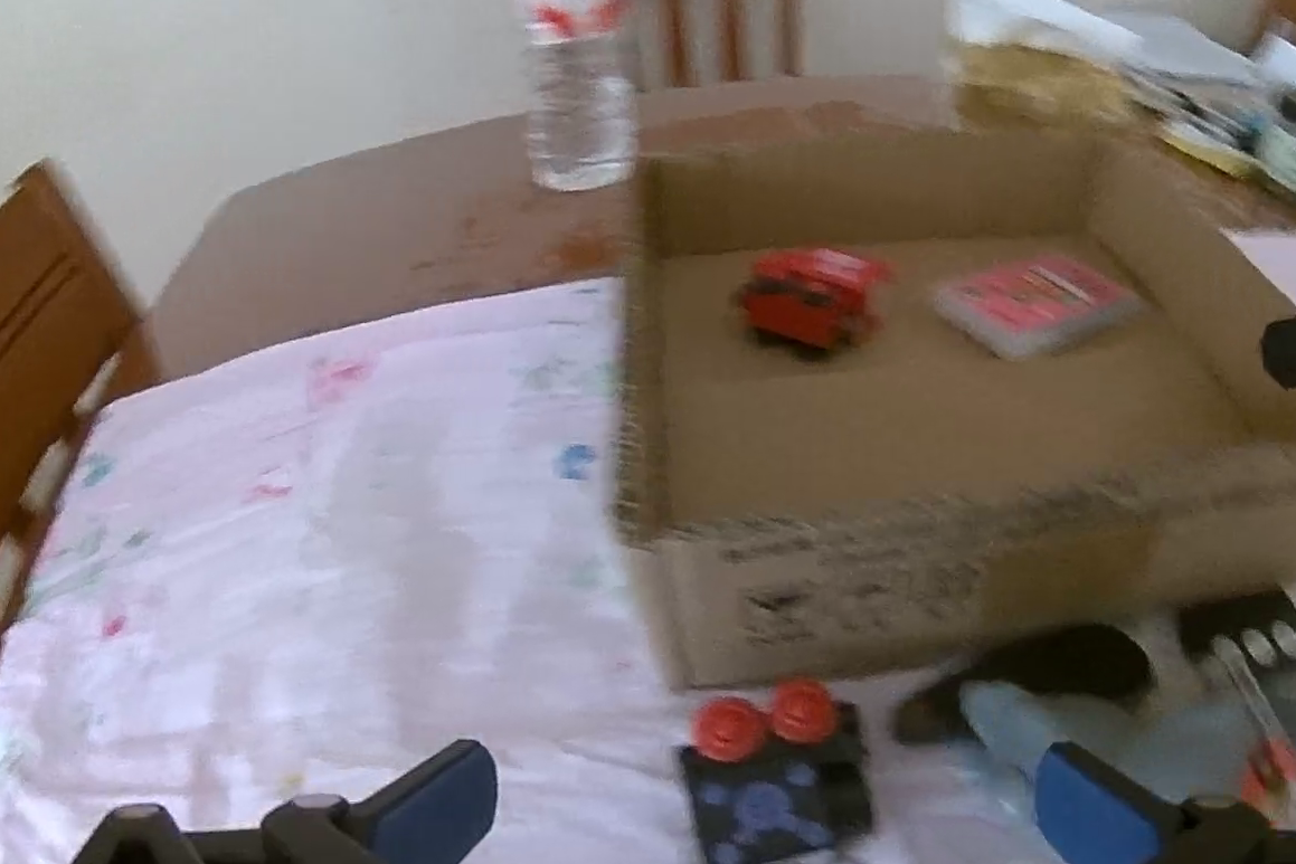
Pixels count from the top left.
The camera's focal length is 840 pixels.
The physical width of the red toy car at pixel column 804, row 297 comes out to 5.3 centimetres.
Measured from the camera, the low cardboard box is 20.9 centimetres away.
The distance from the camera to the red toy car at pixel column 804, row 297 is 31.9 centimetres.
